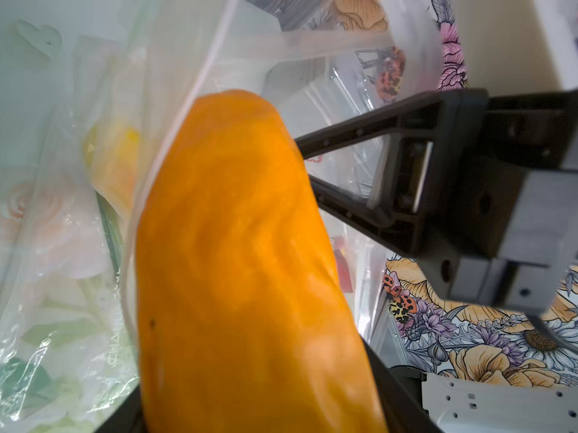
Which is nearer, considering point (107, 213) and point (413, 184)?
point (413, 184)

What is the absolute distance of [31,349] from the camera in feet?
0.575

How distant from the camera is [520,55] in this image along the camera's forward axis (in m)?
0.091

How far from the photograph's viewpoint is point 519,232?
83 millimetres

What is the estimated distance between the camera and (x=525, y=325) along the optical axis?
600 mm

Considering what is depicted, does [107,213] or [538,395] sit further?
[538,395]

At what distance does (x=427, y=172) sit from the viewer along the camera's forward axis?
0.345 ft

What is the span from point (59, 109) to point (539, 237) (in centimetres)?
35.0

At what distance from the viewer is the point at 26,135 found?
197 millimetres

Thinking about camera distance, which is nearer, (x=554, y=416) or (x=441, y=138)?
(x=441, y=138)

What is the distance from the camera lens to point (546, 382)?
24.06 inches

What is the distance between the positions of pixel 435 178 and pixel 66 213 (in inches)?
11.19

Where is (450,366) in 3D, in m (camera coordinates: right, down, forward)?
(0.444, 0.387, 0.722)

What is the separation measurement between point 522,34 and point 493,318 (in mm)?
736

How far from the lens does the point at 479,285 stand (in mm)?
91

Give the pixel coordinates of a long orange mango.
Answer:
[239,262]

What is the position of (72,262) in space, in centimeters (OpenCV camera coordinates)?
(-19.4, 3.9, 20.4)

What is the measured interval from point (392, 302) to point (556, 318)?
12.71 inches
